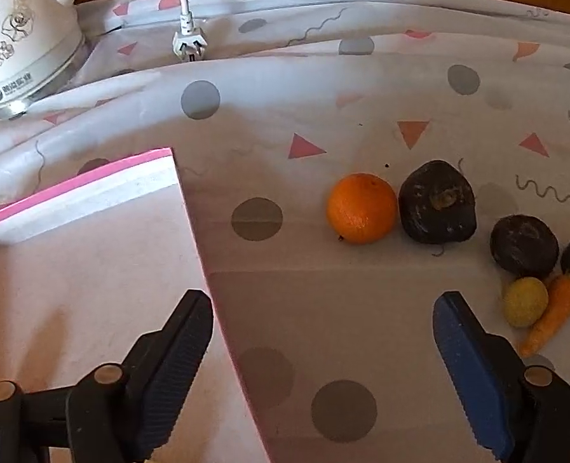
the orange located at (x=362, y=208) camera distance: 0.201 meters
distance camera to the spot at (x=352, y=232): 0.206 meters
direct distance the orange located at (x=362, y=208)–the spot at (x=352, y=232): 0.014 meters
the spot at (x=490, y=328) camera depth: 0.186 meters
